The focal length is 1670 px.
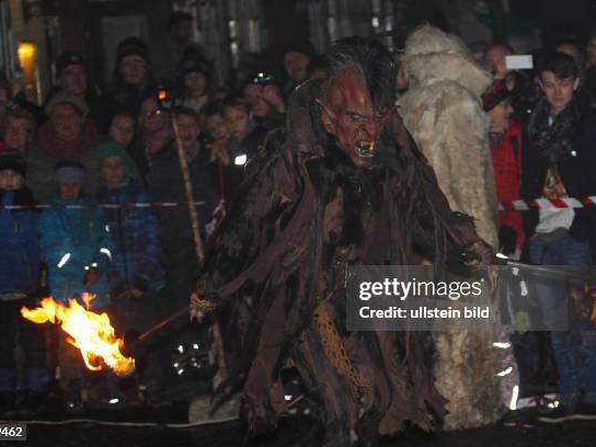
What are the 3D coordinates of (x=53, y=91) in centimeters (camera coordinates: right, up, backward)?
(-211, 113, -1436)

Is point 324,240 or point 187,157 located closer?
point 324,240

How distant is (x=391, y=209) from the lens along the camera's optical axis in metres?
9.12

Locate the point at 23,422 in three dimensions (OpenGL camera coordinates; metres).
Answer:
(-1.86, -1.35, -11.30)

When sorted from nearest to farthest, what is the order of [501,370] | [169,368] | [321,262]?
[321,262]
[501,370]
[169,368]

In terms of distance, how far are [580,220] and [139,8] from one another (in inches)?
464

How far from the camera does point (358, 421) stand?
29.7ft

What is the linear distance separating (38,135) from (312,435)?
4705 millimetres

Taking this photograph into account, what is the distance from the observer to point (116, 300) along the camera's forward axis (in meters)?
12.4

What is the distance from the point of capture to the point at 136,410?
38.9 feet

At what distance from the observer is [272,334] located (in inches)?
355

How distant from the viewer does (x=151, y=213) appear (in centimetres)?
1248

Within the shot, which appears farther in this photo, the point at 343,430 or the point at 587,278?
the point at 587,278

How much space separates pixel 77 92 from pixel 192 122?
169 centimetres

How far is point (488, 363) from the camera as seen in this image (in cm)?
1042

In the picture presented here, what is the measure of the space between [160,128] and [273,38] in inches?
362

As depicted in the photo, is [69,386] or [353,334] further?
[69,386]

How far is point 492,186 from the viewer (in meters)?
10.5

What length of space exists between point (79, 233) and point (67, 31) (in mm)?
9276

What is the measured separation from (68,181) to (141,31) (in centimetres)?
959

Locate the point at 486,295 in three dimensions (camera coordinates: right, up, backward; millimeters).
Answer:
(1140, -433, -10094)

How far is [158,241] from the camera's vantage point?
491 inches

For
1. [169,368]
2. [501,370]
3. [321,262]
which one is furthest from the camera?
[169,368]
